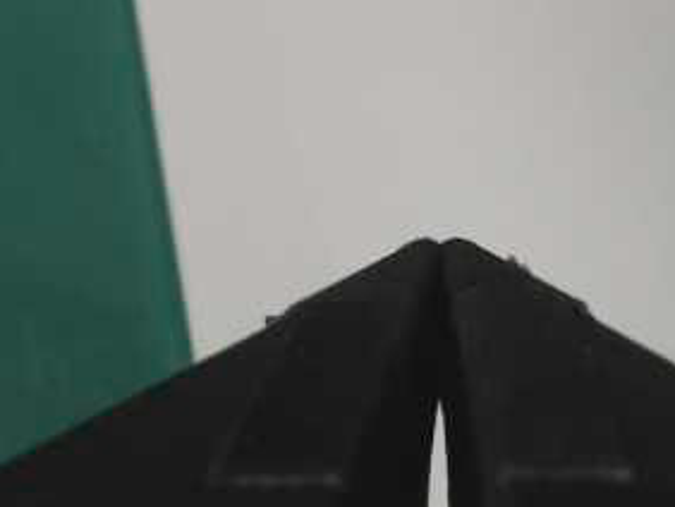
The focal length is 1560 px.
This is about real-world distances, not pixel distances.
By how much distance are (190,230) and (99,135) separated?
42 millimetres

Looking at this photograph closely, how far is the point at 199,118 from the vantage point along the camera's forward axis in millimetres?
403

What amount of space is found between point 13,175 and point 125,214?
0.035 m

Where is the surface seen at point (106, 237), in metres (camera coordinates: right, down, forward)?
(-0.056, -0.004, 0.385)

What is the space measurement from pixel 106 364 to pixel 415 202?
0.268ft

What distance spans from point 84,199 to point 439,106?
3.60 inches

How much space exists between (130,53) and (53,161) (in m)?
0.038

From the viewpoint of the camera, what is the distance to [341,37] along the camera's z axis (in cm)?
40.9

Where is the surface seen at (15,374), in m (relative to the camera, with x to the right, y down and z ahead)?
(-0.074, 0.028, 0.367)

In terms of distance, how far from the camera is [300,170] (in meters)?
0.387

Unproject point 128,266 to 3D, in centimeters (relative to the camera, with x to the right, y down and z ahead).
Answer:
(-5.0, 0.3, 37.8)

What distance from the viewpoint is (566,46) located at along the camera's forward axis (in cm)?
39.1

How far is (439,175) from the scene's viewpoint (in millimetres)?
375

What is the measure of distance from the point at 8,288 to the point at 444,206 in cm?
10.7

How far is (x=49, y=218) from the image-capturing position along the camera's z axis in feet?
1.286

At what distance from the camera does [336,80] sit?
401 mm

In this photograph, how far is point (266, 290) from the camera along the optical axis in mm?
367

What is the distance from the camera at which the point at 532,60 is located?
0.390 metres
